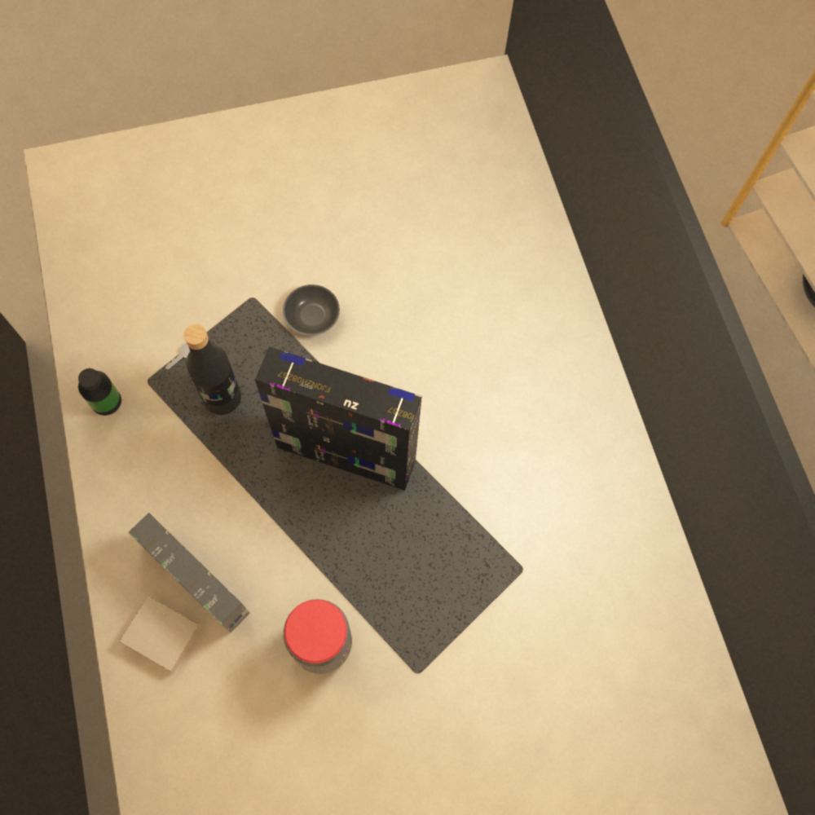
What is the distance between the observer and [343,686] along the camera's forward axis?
1353 millimetres

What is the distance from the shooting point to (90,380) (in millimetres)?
1406

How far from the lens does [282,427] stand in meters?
1.37

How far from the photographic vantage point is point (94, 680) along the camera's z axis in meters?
2.02

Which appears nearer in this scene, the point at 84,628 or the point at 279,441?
the point at 279,441

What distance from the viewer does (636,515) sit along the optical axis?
1452mm

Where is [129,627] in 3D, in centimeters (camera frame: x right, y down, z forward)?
(-39.2, 31.1, 135.4)

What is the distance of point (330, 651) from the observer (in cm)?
125.0

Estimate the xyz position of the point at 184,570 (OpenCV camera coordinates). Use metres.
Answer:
(-0.307, 0.224, 1.319)

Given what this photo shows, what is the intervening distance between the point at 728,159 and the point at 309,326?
149.0 cm

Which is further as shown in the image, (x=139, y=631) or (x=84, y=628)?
(x=84, y=628)

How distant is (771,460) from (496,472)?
458 mm

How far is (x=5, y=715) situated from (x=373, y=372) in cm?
84.8

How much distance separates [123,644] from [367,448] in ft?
1.45

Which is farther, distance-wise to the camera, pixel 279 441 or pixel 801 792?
pixel 279 441

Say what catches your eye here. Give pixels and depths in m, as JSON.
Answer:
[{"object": "box", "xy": [340, 417], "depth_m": 1.242}]

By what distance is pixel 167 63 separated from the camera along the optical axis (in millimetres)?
2588

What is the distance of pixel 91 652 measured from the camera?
6.680ft
